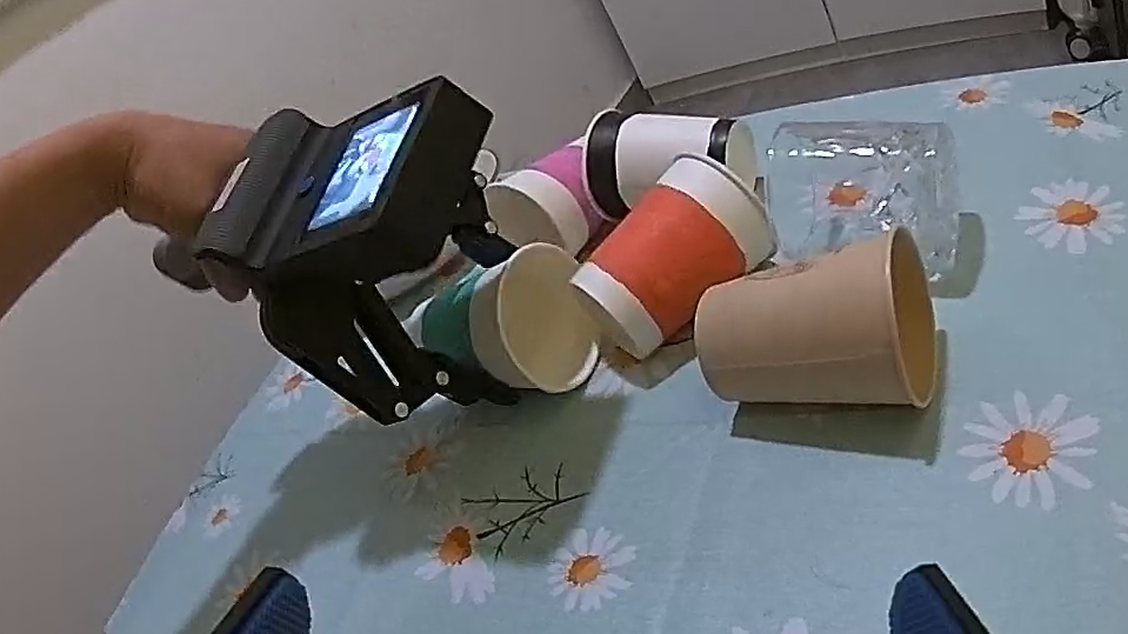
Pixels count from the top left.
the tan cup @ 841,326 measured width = 0.06 m
